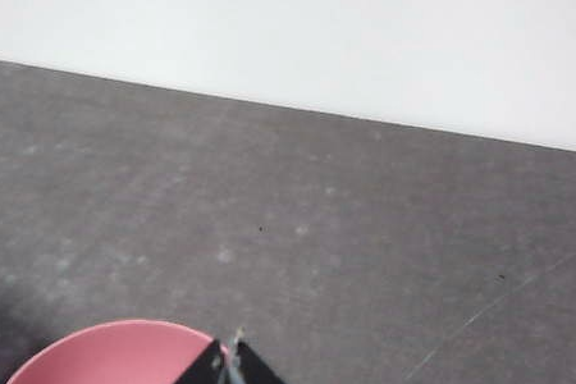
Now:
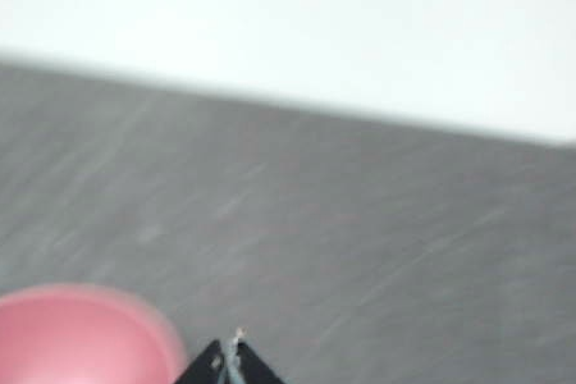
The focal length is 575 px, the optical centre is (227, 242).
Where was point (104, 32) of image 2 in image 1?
[173, 50]
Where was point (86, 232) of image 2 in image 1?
[161, 252]
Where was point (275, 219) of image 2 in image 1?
[353, 239]
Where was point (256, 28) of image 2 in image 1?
[328, 42]
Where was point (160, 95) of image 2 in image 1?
[229, 111]
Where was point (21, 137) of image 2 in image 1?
[94, 156]
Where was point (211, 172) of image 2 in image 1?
[284, 189]
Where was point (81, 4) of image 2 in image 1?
[152, 23]
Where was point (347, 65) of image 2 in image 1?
[423, 78]
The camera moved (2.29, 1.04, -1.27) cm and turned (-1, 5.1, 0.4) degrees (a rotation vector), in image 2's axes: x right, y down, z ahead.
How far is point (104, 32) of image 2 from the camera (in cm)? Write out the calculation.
In image 1: (173, 50)
Lens distortion: small
Corrected for the turn = (173, 50) rotated by (1, -5.1, -0.4) degrees = (119, 37)
Parallax in x = 119 - 104 = 15 px
Pixels from centre = 119 - 227 = -108 px
Depth = (focal length * move right - pixels from centre * move ahead) / parallax = (575 * 2.29 - (-108) * (-1.27)) / 15 = (1316.75 - 137.16) / 15 = 1179.59 / 15 = 78.6 cm
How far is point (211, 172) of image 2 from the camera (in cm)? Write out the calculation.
In image 1: (284, 189)
Lens distortion: small
Corrected for the turn = (284, 189) rotated by (1, -5.1, -0.4) degrees = (232, 179)
Parallax in x = 232 - 211 = 21 px
Pixels from centre = 232 - 227 = 5 px
Depth = (focal length * move right - pixels from centre * move ahead) / parallax = (575 * 2.29 - 5 * (-1.27)) / 21 = (1316.75 - (-6.35)) / 21 = 1323.1 / 21 = 63.0 cm
